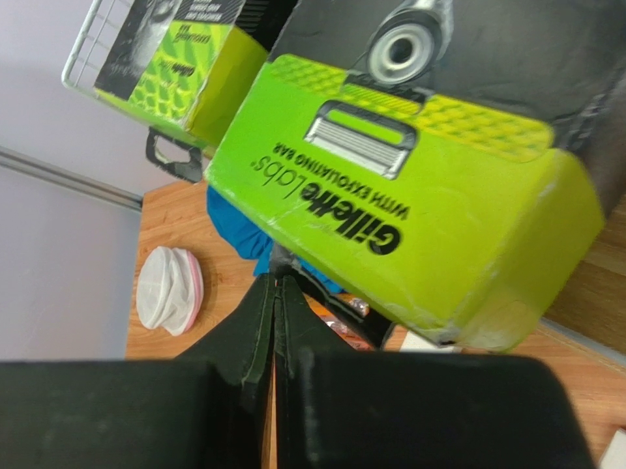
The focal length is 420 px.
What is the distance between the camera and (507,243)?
0.079 meters

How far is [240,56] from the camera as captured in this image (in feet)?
0.501

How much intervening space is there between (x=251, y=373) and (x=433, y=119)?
0.065 metres

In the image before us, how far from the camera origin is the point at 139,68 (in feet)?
0.588

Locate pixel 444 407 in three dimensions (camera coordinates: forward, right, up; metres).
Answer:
(0.032, 0.010, -0.013)

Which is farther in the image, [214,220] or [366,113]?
[214,220]

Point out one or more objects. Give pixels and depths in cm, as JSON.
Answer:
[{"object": "lime-green box", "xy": [411, 195], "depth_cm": 9.1}]

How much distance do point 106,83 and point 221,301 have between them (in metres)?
0.622

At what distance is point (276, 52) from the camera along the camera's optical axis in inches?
5.09

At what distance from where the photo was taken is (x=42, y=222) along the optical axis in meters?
0.837

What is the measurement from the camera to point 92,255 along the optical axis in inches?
36.08

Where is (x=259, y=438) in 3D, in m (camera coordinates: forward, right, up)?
(0.068, -0.009, -0.033)

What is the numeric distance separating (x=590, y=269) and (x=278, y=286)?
0.278 ft

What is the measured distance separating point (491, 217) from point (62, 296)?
966 mm

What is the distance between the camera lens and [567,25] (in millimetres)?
82

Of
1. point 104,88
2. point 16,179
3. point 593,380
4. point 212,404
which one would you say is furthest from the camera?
point 16,179

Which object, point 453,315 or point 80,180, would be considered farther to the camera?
point 80,180

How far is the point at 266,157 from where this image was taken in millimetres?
119
